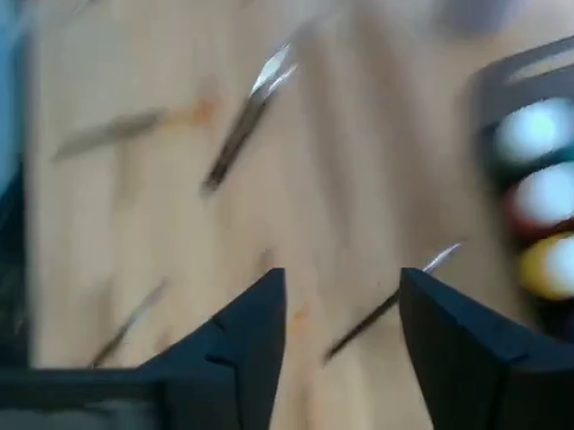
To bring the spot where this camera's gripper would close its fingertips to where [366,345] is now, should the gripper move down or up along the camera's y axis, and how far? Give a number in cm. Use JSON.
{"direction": "down", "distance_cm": 8.2}

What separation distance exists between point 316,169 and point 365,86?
0.083m

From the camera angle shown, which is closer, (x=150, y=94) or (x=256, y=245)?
(x=256, y=245)

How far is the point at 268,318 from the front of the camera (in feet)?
0.262

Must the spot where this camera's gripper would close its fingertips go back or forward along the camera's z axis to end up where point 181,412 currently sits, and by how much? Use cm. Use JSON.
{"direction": "back", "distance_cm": 6.7}

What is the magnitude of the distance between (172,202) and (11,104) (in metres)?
0.259

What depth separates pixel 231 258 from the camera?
0.342 metres

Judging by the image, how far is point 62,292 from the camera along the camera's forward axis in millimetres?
393

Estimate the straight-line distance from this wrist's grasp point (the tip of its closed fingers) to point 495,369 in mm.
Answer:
52

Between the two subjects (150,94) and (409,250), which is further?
(150,94)

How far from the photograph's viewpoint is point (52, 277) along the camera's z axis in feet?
1.314

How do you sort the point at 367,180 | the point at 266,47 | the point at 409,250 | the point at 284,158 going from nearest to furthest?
the point at 409,250 → the point at 367,180 → the point at 284,158 → the point at 266,47

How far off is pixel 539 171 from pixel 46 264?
1.435 ft

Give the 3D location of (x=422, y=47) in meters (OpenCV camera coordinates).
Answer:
(0.115, -0.142, 0.320)

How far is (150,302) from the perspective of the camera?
1.180 ft

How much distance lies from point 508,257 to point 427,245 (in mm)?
57

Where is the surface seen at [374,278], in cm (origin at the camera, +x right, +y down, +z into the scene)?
(6.9, 5.0, 30.0)

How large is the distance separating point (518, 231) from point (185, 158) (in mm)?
287

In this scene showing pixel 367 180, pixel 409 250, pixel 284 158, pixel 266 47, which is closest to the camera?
pixel 409 250

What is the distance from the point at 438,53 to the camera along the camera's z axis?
0.315 meters

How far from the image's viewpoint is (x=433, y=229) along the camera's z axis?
292 millimetres

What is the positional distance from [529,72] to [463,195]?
95 millimetres

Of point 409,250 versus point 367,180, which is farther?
point 367,180

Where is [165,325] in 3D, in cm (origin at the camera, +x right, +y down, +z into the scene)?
(-10.7, 9.8, 35.1)

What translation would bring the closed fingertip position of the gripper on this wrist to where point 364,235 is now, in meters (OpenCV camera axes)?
(0.045, -0.002, 0.200)

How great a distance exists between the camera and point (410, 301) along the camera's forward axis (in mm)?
93

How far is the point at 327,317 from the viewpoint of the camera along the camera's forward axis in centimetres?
30.6
